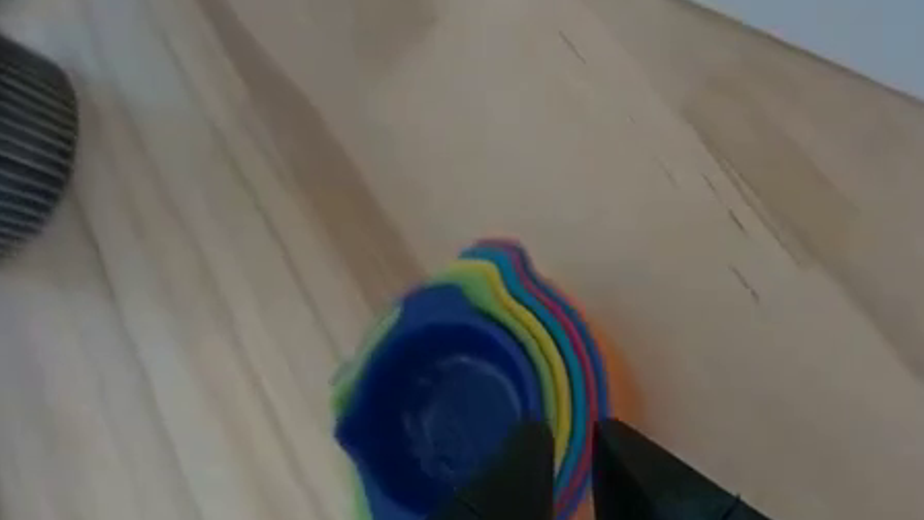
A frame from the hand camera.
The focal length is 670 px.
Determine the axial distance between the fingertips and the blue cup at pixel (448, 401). roughly 6.6 cm
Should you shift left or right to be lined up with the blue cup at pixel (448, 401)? left
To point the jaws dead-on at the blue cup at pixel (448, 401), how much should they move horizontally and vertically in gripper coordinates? left: 3.1 cm / down: 2.2 cm
